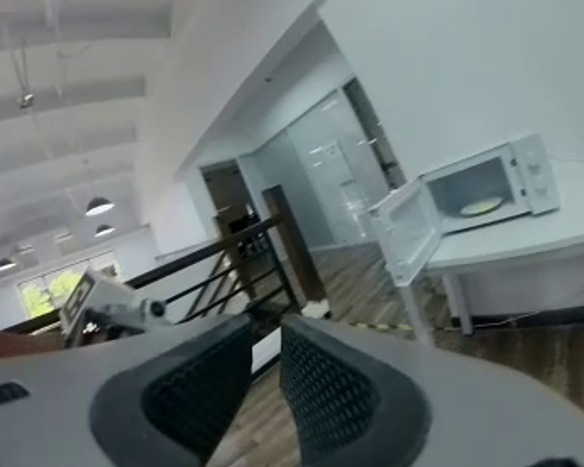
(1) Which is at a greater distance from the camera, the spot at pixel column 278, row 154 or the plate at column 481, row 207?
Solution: spot at pixel column 278, row 154
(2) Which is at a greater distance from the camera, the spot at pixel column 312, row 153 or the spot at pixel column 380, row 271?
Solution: spot at pixel column 312, row 153
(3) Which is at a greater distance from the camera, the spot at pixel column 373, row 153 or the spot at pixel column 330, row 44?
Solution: spot at pixel column 373, row 153
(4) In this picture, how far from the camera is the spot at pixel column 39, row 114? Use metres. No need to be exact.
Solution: 2.4
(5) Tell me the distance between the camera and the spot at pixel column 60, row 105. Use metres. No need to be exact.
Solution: 2.5
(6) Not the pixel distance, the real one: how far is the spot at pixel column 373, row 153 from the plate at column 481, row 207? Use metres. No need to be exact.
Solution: 3.0
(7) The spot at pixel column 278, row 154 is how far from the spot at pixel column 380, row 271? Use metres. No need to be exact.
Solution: 3.0
